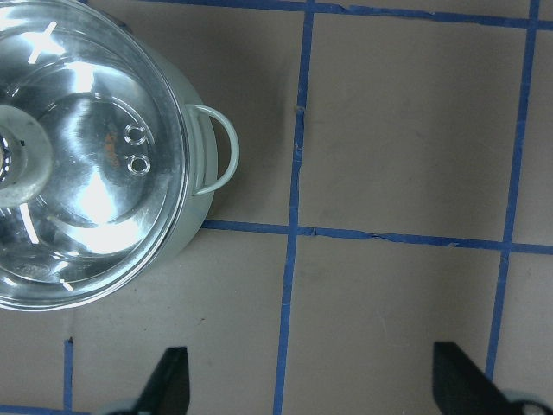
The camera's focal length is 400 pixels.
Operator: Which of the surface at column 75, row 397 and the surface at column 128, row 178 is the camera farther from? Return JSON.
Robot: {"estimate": "surface at column 75, row 397"}
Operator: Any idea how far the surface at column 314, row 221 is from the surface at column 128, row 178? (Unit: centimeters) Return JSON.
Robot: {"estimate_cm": 19.7}
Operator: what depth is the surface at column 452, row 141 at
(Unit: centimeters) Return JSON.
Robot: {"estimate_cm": 43.2}
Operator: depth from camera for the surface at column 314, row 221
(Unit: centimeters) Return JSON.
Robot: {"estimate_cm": 44.4}
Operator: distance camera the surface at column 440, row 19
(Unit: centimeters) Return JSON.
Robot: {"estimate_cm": 42.0}
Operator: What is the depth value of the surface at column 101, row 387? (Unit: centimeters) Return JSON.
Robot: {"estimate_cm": 46.8}
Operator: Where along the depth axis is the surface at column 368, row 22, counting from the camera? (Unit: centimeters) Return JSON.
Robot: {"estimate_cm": 42.2}
